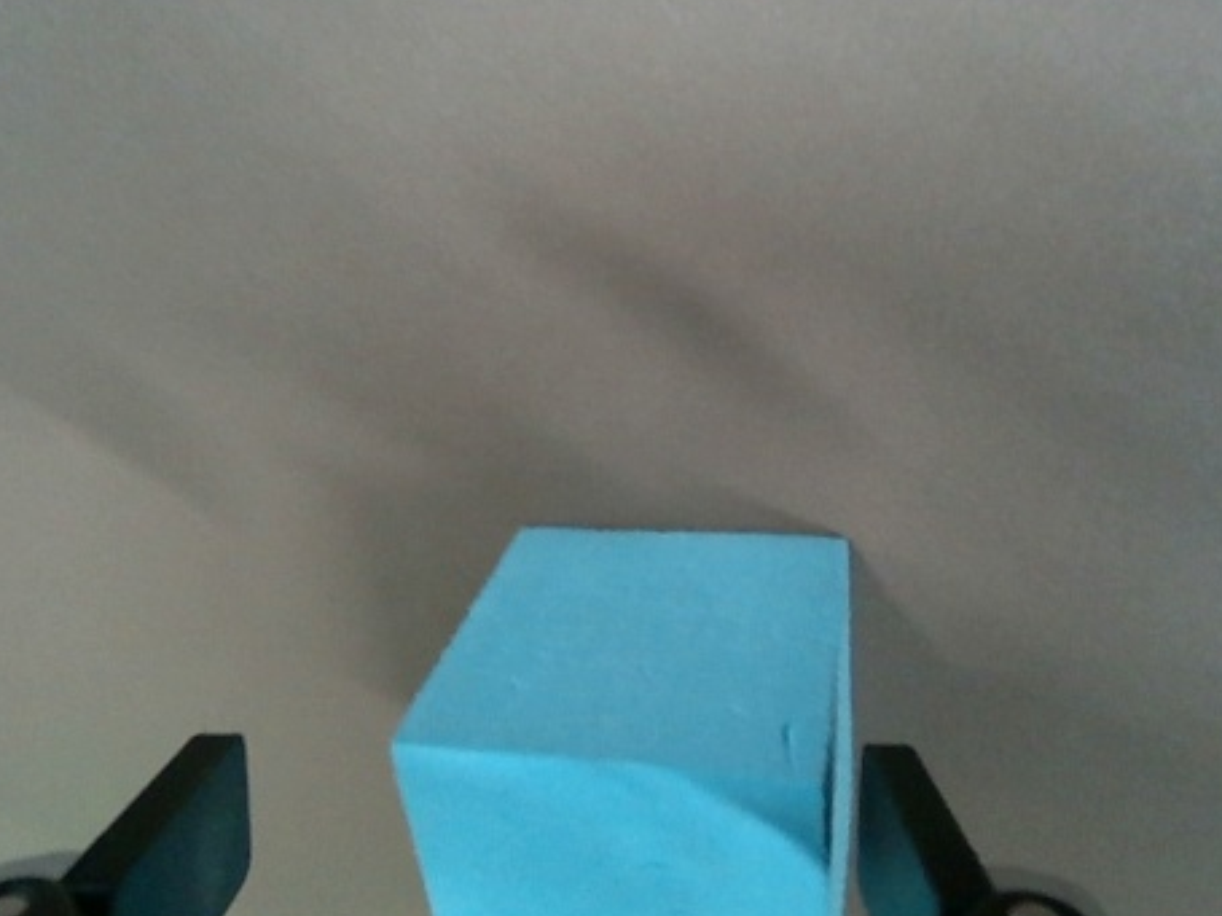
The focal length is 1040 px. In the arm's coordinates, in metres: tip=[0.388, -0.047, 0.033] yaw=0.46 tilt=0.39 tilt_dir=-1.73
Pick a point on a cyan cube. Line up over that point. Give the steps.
Cyan cube: at (640, 796)
Where the gripper would land: (555, 797)
Offset right in the image ≈ 0.017 m
Offset up in the image ≈ 0.018 m
Image right, in the arm's axes = (cos(yaw), sin(yaw)) = (cos(0.46), sin(0.46)) = (0.896, 0.444)
Image up, in the arm's axes = (-sin(yaw), cos(yaw)) = (-0.444, 0.896)
Move = offset right × image right + offset up × image up = 0.017 × (0.896, 0.444) + 0.018 × (-0.444, 0.896) = (0.007, 0.024) m
Goal = tip + move = (0.388, -0.047) + (0.007, 0.024) = (0.395, -0.023) m
Length of the move = √(0.007² + 0.024²) = 0.025 m
Lined up before the move (within 0.02 m)? 0.025 ≥ 0.02, so no
